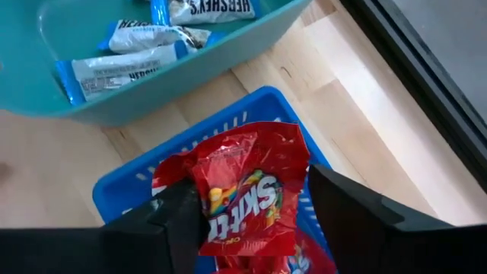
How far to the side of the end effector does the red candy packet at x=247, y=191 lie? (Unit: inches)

0.3 to the left

